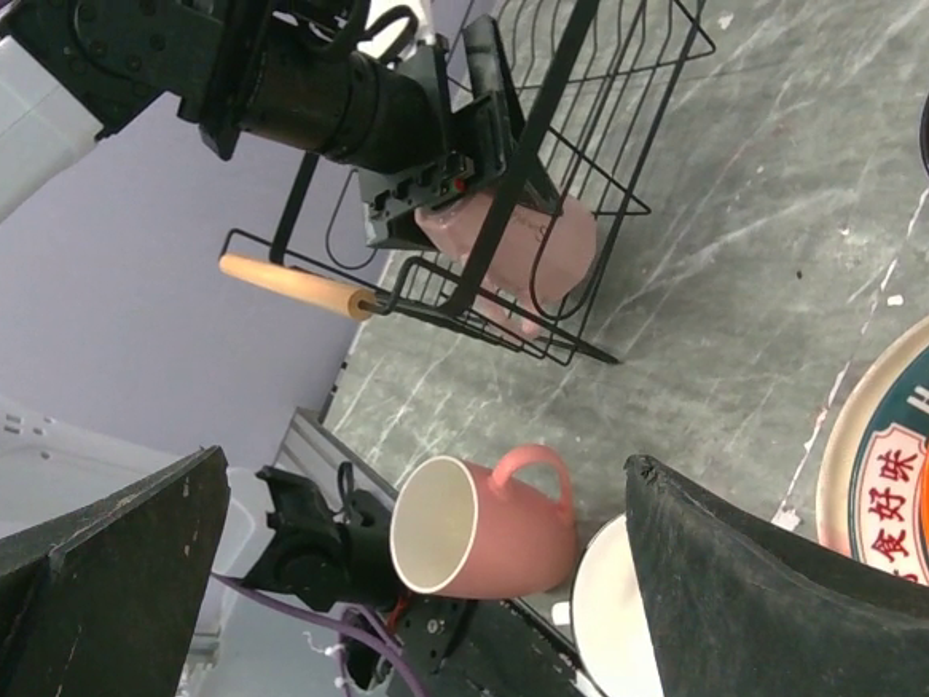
The distance from the camera to the white mug at <601, 613> is 381 mm.
Judging from the image, the pink mug at <483, 533> is about 119 mm long.
Of the two, the lettered plate and the pink mug at <483, 533>, the one nearest the camera is the lettered plate.
